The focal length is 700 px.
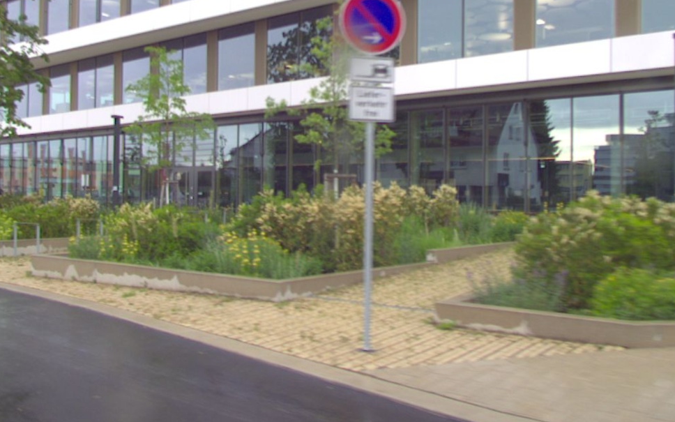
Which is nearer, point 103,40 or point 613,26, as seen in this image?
point 613,26

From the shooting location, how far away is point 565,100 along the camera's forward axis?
24572 millimetres

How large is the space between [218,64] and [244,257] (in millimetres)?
25689

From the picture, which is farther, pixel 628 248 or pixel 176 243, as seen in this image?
pixel 176 243

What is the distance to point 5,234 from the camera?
56.6 ft

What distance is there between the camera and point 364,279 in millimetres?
10431

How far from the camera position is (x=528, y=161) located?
2538 centimetres

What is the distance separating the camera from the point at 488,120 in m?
6.04

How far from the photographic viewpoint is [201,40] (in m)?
35.6

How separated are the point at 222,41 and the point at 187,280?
2769 cm

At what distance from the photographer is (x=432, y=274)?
37.2ft

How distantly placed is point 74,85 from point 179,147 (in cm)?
2160

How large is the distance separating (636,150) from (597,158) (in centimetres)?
2938

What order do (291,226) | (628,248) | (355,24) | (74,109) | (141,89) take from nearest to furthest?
1. (355,24)
2. (628,248)
3. (291,226)
4. (141,89)
5. (74,109)

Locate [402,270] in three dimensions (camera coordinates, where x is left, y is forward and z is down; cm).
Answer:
(-102, 1134, 93)

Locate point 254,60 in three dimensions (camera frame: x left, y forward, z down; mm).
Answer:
(3964, 32388, -6921)

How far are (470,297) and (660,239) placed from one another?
2.33 meters

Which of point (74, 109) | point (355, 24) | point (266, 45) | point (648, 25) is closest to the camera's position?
point (355, 24)

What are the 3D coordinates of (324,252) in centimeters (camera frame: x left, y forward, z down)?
(23, 1161, 66)

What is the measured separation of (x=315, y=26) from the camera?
6.25m

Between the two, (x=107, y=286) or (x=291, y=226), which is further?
(x=291, y=226)

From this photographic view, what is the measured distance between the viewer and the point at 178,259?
10.7 metres

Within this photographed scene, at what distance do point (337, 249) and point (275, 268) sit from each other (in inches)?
37.8
